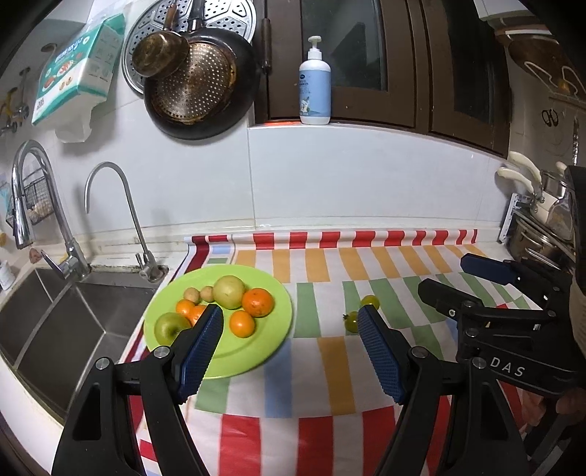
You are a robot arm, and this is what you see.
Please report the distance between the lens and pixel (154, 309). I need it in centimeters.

29.3cm

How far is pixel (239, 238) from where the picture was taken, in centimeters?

45.5cm

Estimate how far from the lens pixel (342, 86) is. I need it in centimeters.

37.9cm

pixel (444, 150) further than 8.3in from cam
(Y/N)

Y

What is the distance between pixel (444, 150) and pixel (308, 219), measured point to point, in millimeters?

352mm

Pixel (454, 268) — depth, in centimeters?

39.1cm

